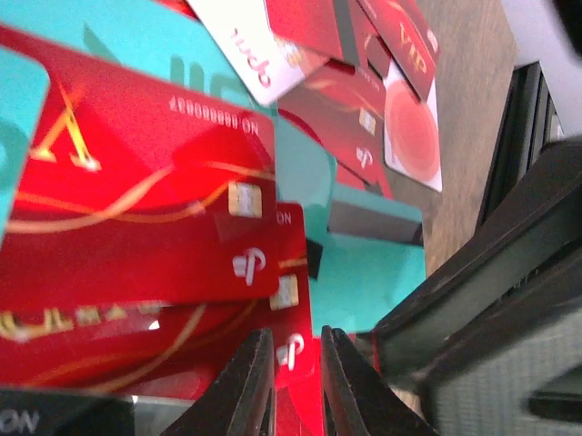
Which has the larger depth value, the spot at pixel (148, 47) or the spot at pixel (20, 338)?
the spot at pixel (148, 47)
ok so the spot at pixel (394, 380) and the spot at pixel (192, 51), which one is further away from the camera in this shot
the spot at pixel (192, 51)
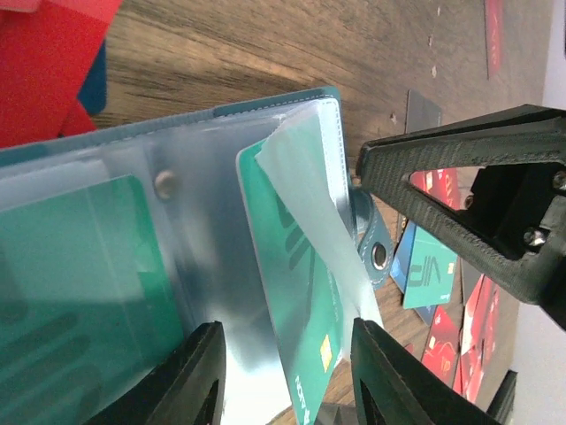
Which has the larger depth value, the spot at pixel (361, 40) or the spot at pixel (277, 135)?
the spot at pixel (361, 40)
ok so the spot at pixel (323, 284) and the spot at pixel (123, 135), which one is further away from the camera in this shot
the spot at pixel (323, 284)
